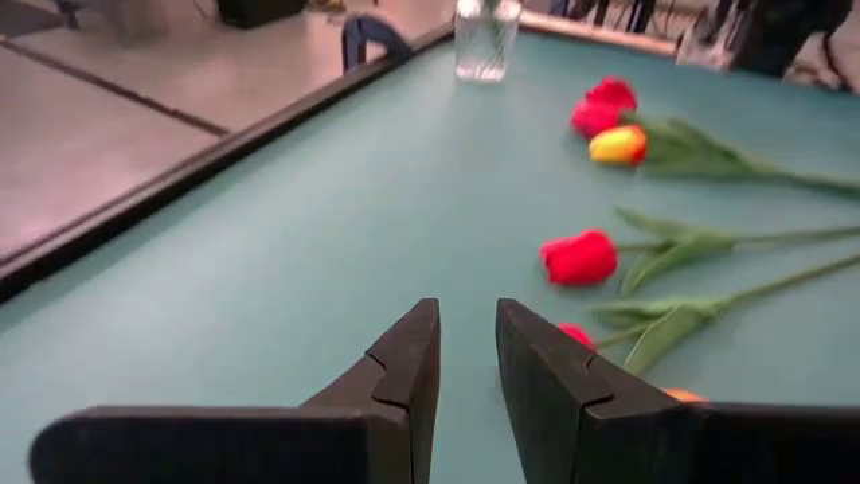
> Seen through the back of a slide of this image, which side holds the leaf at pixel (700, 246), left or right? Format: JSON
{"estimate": "left"}
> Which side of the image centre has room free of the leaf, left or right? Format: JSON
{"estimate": "left"}
